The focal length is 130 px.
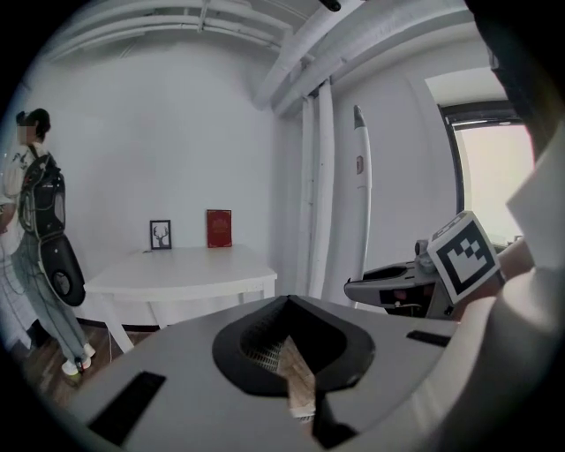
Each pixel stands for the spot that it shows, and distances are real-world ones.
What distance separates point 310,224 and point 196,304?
109.1 cm

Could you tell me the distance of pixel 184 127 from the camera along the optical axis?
716mm

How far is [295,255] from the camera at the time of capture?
1.312m

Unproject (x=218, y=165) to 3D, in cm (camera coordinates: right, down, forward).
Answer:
(-50.1, -46.8, 89.0)

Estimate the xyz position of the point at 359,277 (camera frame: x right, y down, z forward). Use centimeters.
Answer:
(11.2, 7.5, 17.8)

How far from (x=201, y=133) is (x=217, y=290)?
1.081 meters

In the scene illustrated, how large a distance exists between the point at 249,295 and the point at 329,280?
0.695 metres

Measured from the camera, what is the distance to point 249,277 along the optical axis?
486mm

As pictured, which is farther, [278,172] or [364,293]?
[278,172]

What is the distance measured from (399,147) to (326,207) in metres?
0.533

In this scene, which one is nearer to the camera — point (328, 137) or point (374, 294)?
point (374, 294)

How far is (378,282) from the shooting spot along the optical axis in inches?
5.75

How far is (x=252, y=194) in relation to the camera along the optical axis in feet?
3.434

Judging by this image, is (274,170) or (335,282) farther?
(274,170)

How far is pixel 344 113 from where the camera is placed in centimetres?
77.9

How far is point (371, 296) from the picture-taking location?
14.6cm

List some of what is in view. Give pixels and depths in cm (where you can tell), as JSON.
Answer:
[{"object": "red book", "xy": [219, 229], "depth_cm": 91.2}, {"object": "large window", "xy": [500, 176]}]

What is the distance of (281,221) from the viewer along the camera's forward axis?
1.197m
